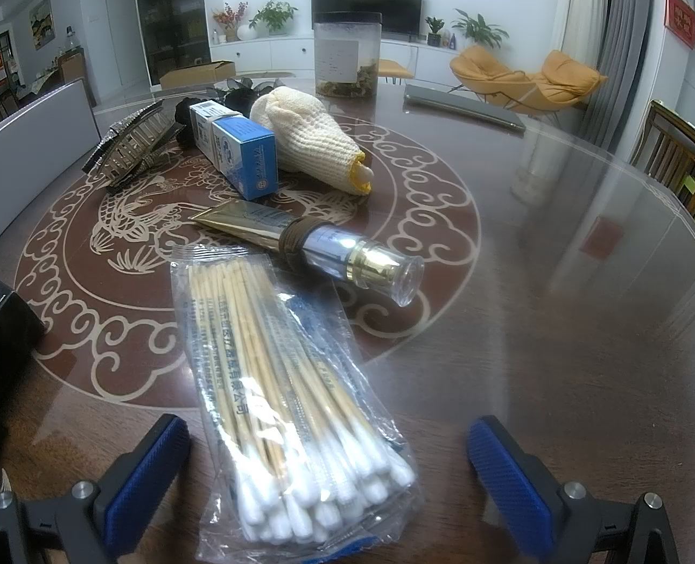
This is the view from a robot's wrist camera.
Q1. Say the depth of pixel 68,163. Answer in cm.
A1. 28.0 cm.

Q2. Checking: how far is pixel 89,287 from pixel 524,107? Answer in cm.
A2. Roughly 198.1 cm.

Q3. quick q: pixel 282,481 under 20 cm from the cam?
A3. Yep

